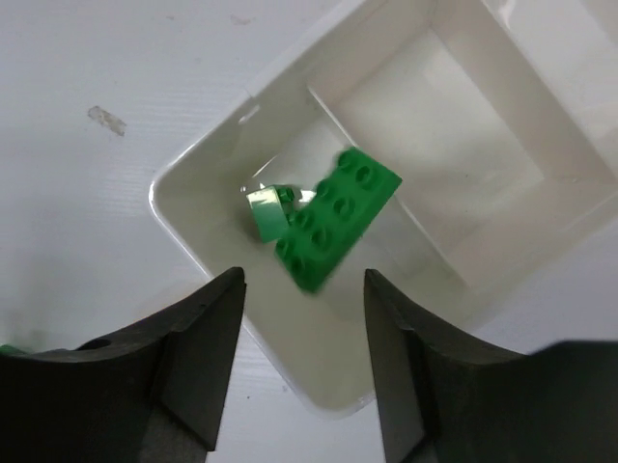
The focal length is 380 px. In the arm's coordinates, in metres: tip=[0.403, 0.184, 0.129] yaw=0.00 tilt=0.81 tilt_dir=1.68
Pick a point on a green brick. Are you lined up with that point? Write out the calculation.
Green brick: at (271, 203)
Where the gripper would land if it went straight down: (329, 246)
Error right in the picture ~ -0.030 m
Error up in the picture ~ 0.030 m
Picture right, in the arm's axes = (cos(yaw), sin(yaw)) = (cos(0.00), sin(0.00)) = (1.000, 0.000)
Picture up, in the arm's axes = (-sin(yaw), cos(yaw)) = (0.000, 1.000)
Move = error right * picture right + error up * picture up = -0.030 * (1.000, 0.000) + 0.030 * (0.000, 1.000) = (-0.030, 0.030) m
Goal = tip + move = (0.403, 0.184) + (-0.030, 0.030) = (0.373, 0.214) m
Length of the move = sqrt((-0.030)**2 + 0.030**2) = 0.042 m
Lined up (within 0.02 m)? 0.042 >= 0.02, so no
